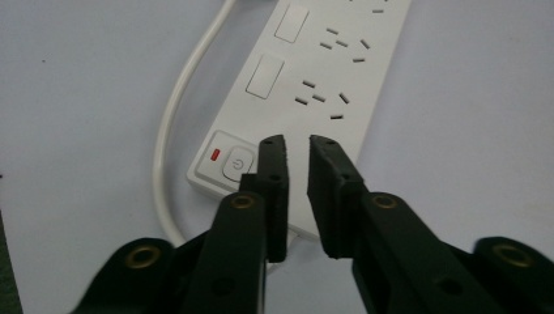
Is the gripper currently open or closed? Slightly open
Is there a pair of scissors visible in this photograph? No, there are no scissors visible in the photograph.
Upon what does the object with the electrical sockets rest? On a pale, plain surface
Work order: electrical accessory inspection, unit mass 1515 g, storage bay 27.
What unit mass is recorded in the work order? 1515 g
Pick the farther one: the point at (173, 104) or the point at (464, 50). Reply in plain English. The point at (464, 50), it's more distant.
